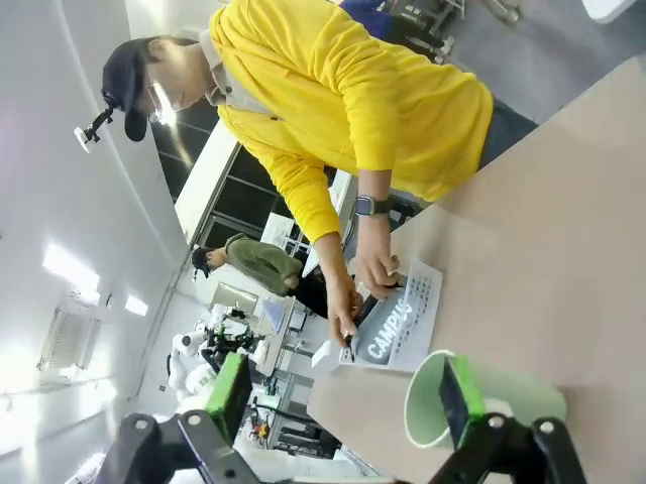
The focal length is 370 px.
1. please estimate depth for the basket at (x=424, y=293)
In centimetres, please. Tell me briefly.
The basket at (x=424, y=293) appears at a camera distance of 62.3 cm.
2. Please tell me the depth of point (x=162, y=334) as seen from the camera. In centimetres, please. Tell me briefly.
The z-distance from the camera to point (x=162, y=334) is 569.6 cm.
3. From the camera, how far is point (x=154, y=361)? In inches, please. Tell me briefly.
The distance from the camera to point (x=154, y=361) is 223.0 in.
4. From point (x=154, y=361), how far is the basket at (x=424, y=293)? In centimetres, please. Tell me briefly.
Measured point to point, point (x=154, y=361) and the basket at (x=424, y=293) are 609.3 cm apart.
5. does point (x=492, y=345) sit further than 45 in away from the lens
No
